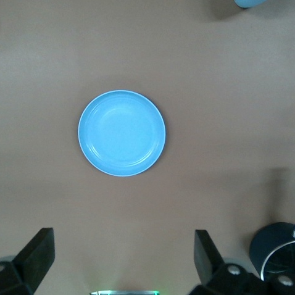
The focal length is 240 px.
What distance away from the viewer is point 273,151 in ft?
1.897

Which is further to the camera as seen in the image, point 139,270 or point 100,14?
point 139,270

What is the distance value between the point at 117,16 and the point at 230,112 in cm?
32.7

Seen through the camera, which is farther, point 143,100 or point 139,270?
point 139,270

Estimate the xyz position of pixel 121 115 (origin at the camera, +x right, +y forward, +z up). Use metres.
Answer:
(-0.059, 0.552, 0.073)

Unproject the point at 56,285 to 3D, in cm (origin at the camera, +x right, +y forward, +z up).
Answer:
(-25.9, 66.9, -39.5)

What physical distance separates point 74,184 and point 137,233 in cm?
20.9

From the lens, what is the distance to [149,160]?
567 millimetres

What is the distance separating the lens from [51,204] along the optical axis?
0.611 meters

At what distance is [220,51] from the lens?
526 mm

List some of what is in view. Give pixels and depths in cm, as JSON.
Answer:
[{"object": "blue plate", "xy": [121, 132], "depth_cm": 56.1}]

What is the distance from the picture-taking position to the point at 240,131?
0.567 meters

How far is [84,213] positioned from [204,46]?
0.495m

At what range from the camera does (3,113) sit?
1.826 ft

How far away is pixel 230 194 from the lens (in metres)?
0.604

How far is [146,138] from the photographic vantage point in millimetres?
563

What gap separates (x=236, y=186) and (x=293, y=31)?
0.368 m
